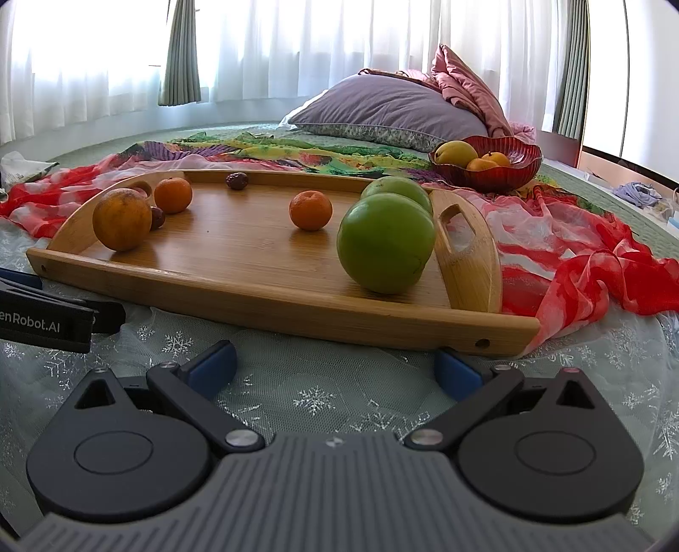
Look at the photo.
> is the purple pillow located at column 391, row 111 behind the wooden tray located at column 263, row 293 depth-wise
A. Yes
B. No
A. Yes
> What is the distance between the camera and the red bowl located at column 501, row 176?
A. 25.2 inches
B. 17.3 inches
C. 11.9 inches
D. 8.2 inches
B. 17.3 inches
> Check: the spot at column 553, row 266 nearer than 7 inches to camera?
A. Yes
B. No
B. No
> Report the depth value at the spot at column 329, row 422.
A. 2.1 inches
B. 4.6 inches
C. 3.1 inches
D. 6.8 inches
B. 4.6 inches
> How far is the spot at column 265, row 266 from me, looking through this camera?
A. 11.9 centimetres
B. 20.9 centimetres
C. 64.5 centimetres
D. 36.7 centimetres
B. 20.9 centimetres
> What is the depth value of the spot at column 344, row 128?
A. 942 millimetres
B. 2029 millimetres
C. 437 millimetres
A. 942 millimetres
